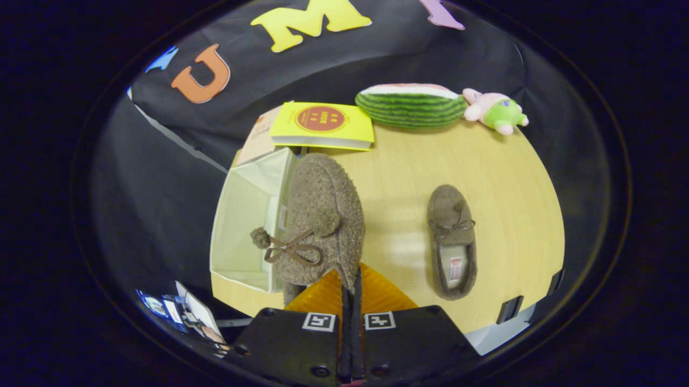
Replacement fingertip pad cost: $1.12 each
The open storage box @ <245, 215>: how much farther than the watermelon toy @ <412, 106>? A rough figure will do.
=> 5 centimeters.
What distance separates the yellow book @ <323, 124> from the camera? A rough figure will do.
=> 42 centimeters.
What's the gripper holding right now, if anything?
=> It's holding a fuzzy brown slipper-like shoe with a bow and pom-poms.
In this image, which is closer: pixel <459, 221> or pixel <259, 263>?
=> Pixel <459, 221>.
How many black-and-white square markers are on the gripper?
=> Two
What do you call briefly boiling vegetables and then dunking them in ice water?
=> Blanching
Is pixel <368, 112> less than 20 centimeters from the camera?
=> No.
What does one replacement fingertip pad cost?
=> $1.12
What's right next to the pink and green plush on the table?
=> The watermelon-slice plush
